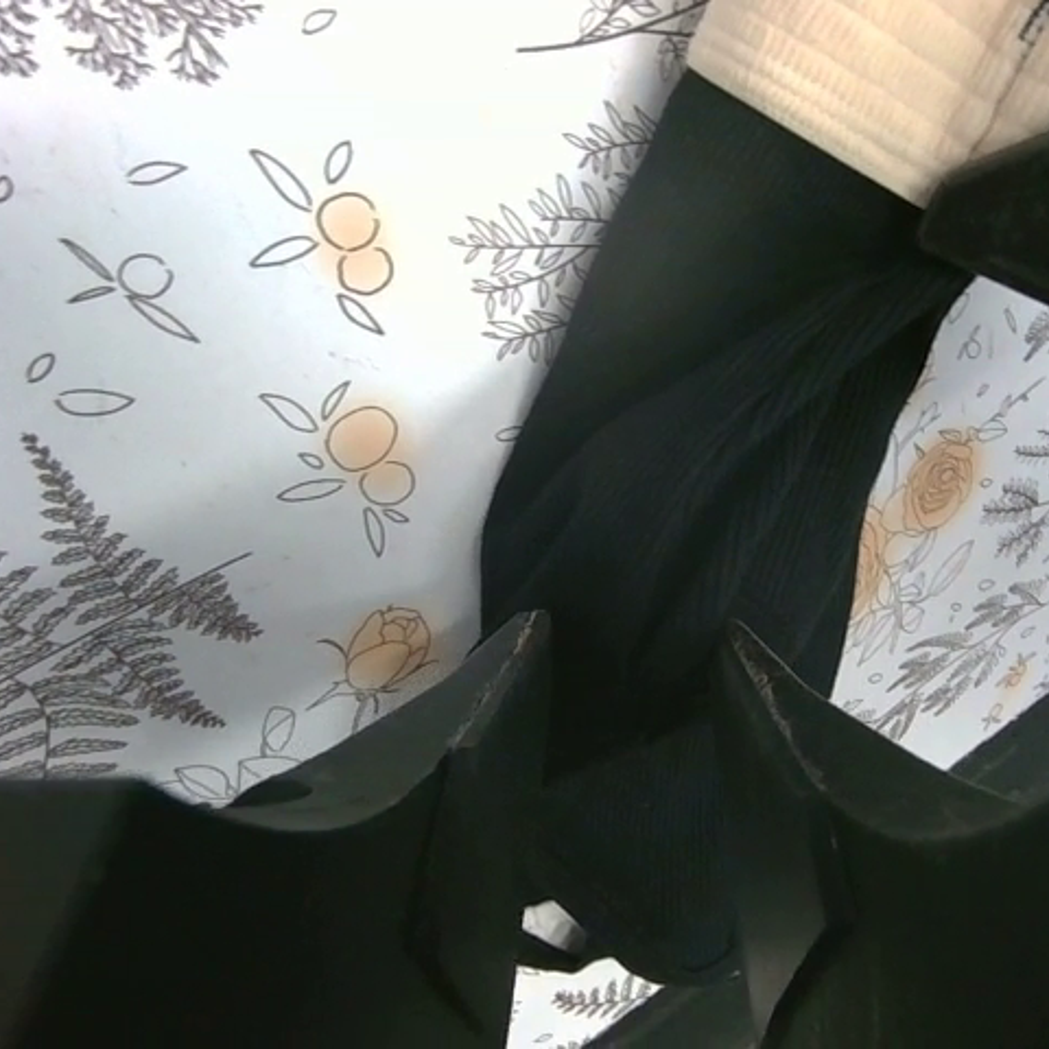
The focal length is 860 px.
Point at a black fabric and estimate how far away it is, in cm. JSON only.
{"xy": [685, 486], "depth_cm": 15.3}
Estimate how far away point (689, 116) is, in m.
0.144
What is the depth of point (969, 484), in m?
0.244
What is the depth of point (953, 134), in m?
0.136
